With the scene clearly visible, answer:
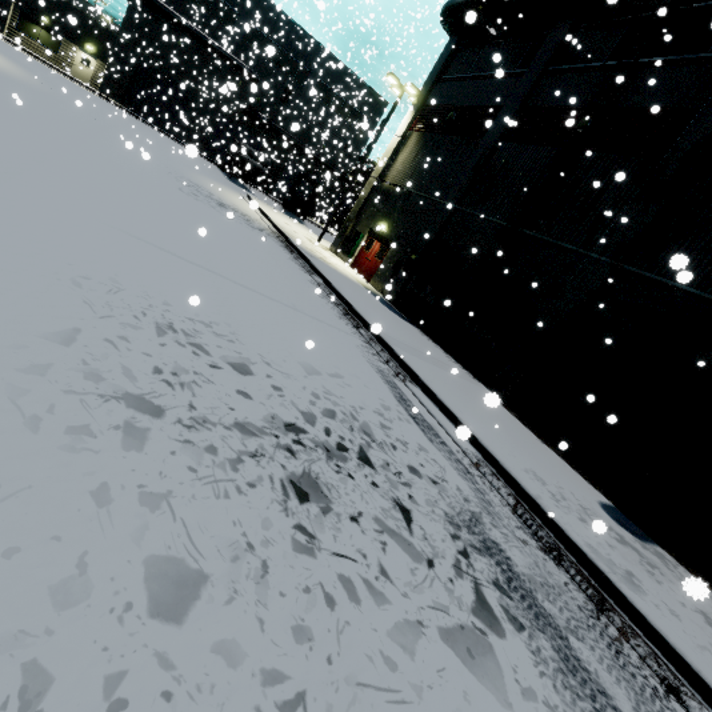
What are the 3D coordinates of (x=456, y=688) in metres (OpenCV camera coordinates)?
(0.72, 2.41, 3.12)

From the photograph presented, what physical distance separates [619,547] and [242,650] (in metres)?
7.09

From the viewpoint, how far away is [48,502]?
8.34 ft

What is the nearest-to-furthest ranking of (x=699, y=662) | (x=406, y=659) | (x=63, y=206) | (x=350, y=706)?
(x=350, y=706) < (x=406, y=659) < (x=699, y=662) < (x=63, y=206)

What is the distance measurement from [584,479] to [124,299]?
408 inches

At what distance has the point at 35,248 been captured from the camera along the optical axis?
5.32m

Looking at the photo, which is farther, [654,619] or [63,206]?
[63,206]

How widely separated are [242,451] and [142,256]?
4.96 m

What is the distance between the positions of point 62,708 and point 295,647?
50.9 inches

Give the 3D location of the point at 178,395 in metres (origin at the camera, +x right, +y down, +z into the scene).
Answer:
(-1.84, 0.40, 4.30)

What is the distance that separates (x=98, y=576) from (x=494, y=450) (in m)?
6.91

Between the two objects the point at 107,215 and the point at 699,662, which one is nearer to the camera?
the point at 699,662

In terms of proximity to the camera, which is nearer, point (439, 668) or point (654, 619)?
point (439, 668)

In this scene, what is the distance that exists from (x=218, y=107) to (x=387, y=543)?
48164 mm

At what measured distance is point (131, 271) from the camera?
647 centimetres

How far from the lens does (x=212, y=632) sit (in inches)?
96.0

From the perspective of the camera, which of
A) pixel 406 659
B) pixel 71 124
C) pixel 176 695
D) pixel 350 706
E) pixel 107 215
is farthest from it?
pixel 71 124

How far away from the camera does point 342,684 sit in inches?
104

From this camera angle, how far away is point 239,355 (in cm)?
602

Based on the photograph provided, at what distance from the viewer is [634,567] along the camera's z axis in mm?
6803

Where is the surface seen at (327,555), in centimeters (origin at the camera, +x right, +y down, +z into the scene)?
(-25, 166, 354)

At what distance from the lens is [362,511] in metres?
4.37

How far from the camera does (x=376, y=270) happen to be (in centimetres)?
2210
